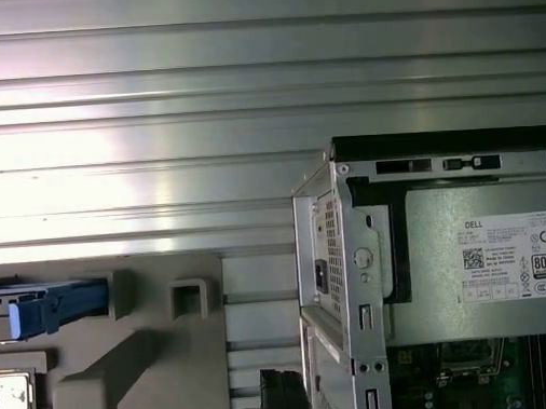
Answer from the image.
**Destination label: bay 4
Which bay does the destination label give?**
Bay 4

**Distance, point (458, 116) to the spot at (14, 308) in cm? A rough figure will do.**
~37 centimetres

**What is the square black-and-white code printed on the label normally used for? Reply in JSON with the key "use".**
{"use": "being scanned to read stored information"}

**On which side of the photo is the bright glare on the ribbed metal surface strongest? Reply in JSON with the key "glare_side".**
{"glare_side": "left"}

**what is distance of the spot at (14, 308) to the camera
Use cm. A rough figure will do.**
~19 centimetres

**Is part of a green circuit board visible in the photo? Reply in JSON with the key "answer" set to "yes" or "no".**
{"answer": "yes"}

